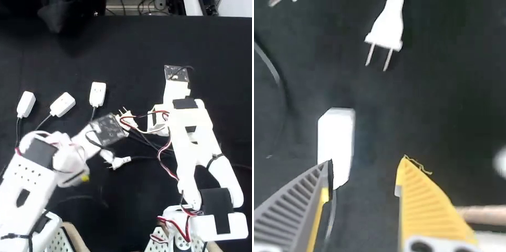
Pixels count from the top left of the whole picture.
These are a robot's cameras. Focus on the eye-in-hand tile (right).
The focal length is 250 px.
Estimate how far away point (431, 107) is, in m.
0.190
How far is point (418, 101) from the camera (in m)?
0.190
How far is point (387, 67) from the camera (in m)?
0.188
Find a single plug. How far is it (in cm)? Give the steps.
Pixel: (385, 33)
Endpoints: (367, 34), (401, 36)
Size in the image = √((401 - 367)² + (36 - 34)²) = 34 px
Real size ≈ 2.4 cm
Distance from the camera = focal length · real size / size in the image = 250 · 2.4 / 34 = 17.6 cm
